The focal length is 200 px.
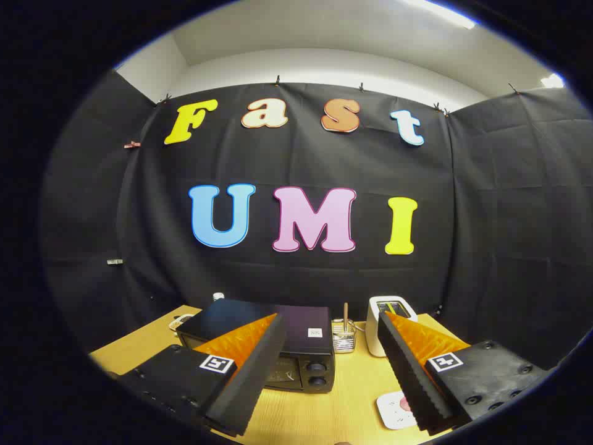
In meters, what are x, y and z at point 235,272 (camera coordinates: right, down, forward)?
(-0.279, 0.245, 0.845)

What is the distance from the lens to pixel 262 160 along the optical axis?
87.8 centimetres

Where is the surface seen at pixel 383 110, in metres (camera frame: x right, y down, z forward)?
(0.450, -0.733, 0.896)

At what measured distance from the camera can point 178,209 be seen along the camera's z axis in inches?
34.08

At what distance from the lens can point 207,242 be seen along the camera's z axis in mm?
856

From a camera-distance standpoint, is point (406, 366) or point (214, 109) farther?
point (214, 109)

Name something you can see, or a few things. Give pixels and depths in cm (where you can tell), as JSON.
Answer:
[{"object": "white plate", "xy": [394, 409]}, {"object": "white pop-up toaster", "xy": [375, 340]}, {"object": "clear glass container", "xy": [343, 337]}, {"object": "wooden table", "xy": [317, 414]}, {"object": "white cable", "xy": [180, 321]}, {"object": "black toaster oven", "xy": [298, 334], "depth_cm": 34.7}]

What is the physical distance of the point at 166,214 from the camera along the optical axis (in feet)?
2.82

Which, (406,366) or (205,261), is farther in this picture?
(205,261)

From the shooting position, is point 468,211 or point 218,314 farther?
point 468,211

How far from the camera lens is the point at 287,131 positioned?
34.83 inches

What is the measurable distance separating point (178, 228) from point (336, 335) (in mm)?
850

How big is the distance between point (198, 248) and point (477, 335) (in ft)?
4.91

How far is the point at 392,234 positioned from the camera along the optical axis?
2.781ft

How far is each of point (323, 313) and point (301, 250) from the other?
0.42m

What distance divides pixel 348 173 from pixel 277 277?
2.001ft

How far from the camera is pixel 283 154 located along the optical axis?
878mm

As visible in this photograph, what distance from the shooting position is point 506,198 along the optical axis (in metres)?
0.56
